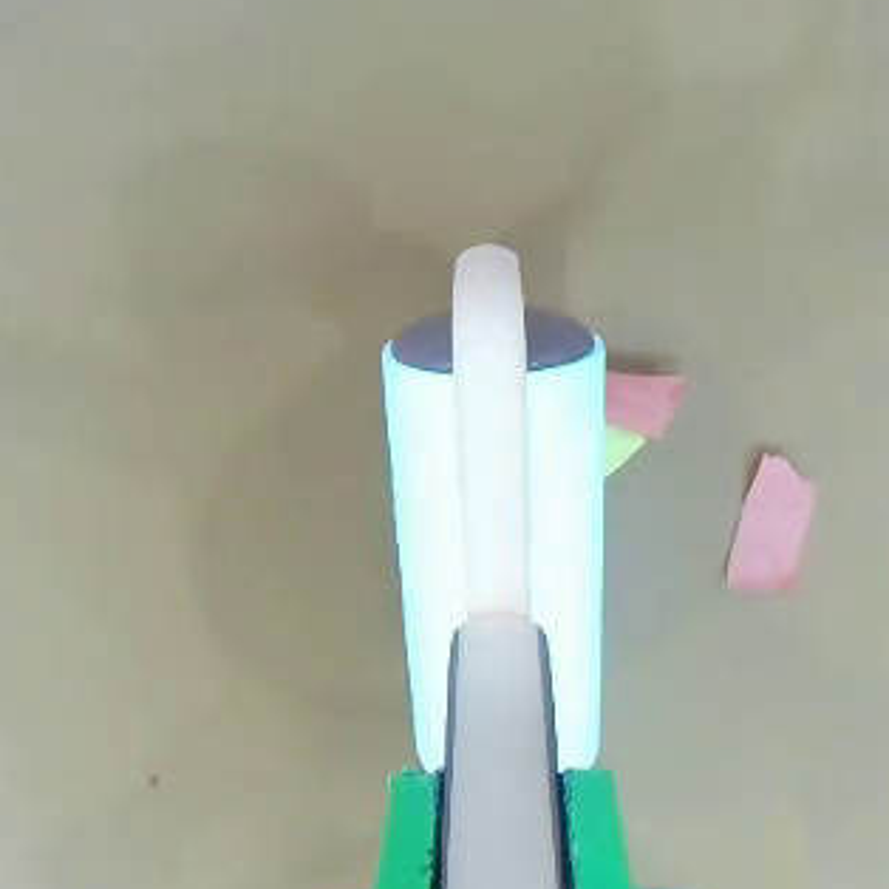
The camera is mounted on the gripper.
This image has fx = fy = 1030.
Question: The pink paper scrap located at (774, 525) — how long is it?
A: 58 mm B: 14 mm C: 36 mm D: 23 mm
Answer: C

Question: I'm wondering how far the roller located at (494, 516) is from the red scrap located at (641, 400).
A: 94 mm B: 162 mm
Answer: A

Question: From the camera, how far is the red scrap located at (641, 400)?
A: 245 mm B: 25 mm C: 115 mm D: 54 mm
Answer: A

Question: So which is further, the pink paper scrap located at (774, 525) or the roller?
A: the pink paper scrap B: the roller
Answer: A

